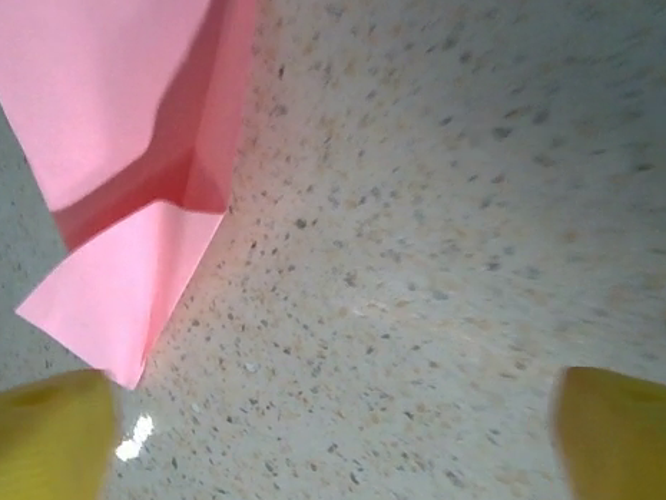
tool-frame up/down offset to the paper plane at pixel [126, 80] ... 1.0in up
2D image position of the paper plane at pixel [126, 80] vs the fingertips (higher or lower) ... higher
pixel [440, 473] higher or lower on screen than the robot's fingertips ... lower
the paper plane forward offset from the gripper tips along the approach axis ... 4.1in
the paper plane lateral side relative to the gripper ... left
